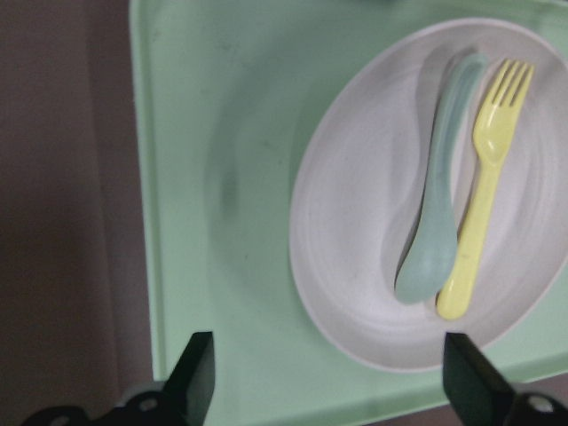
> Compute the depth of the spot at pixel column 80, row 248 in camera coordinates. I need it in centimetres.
22.3
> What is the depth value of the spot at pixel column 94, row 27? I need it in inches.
7.7
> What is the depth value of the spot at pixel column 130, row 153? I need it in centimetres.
21.7
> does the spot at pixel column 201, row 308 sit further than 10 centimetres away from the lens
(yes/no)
Yes.
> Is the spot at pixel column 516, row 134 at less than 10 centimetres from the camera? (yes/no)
No.
